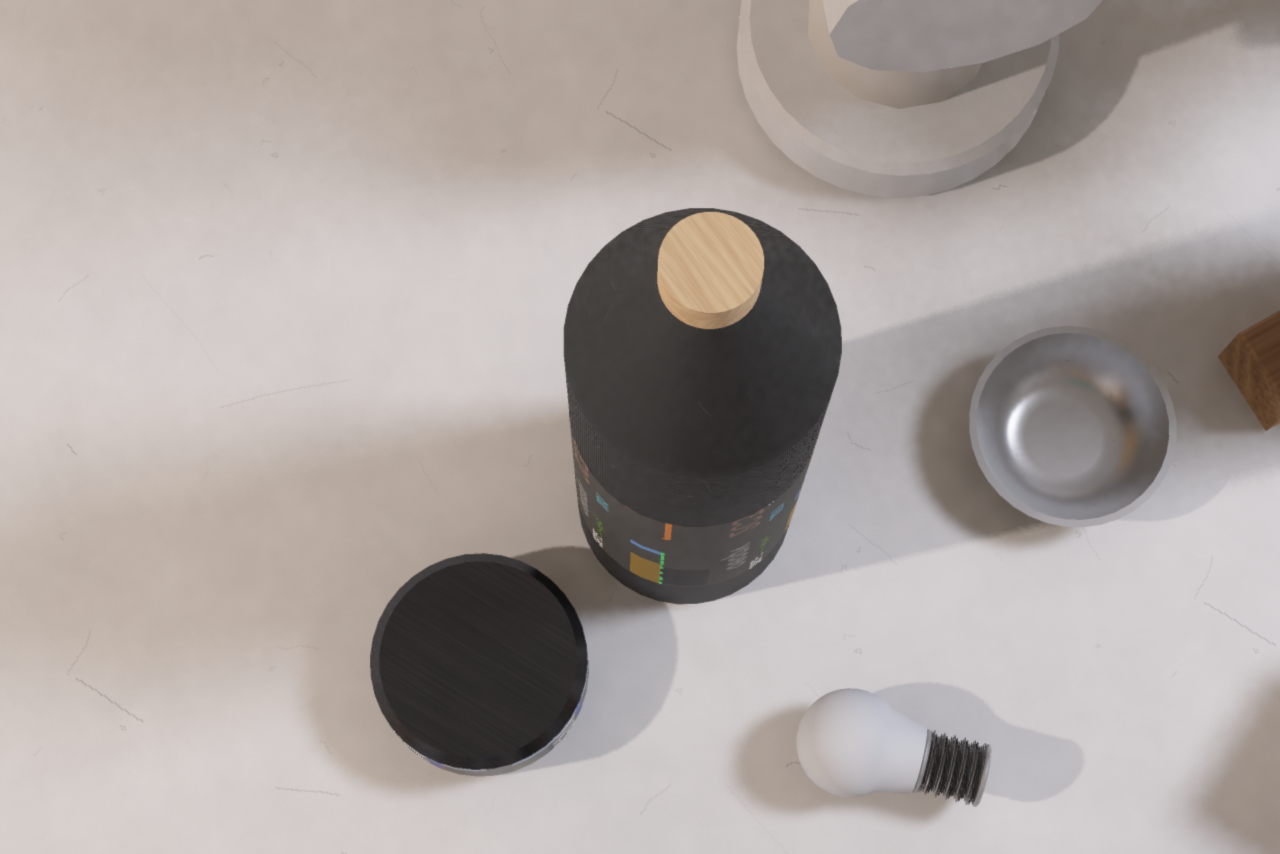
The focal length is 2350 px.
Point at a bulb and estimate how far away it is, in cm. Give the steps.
Location: (885, 751)
Endpoints: (798, 729), (987, 776)
Apparent size = √((987 - 798)² + (776 - 729)²) = 195 px
Real size ≈ 7.5 cm
Depth = focal length · real size / apparent size = 2350 · 7.5 / 195 = 90.4 cm
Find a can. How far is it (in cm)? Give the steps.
Location: (480, 664)
Endpoints: (419, 573), (542, 756)
Apparent size = √((542 - 419)² + (756 - 573)²) = 220 px
Real size ≈ 8.6 cm
Depth = focal length · real size / apparent size = 2350 · 8.6 / 220 = 91.9 cm
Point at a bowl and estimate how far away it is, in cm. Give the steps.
Location: (1072, 426)
Endpoints: (969, 426), (1175, 426)
Apparent size = 1175 - 969 = 206 px
Real size ≈ 8.3 cm
Depth = focal length · real size / apparent size = 2350 · 8.3 / 206 = 94.7 cm
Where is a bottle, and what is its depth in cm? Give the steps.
Location: (696, 398)
Endpoints: (564, 363), (815, 444)
Apparent size = √((815 - 564)² + (444 - 363)²) = 264 px
Real size ≈ 8.6 cm
Depth = focal length · real size / apparent size = 2350 · 8.6 / 264 = 76.6 cm
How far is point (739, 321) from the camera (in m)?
0.68
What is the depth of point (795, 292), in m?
0.71
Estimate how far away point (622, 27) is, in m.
1.02
